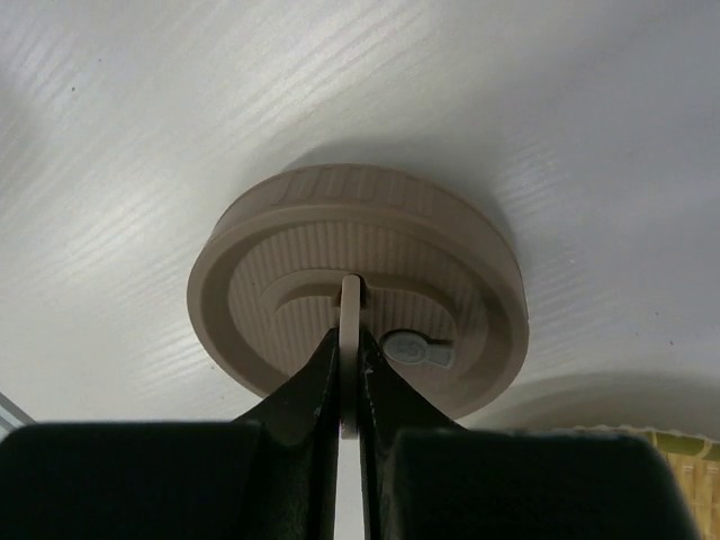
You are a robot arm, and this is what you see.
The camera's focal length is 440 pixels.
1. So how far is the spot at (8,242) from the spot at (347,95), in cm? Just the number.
17.2
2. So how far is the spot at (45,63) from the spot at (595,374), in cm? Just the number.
22.6
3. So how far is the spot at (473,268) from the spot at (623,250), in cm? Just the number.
5.7
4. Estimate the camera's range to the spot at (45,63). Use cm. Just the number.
14.8
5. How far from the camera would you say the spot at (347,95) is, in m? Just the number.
0.133
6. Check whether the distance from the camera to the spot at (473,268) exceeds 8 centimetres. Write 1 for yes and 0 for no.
1
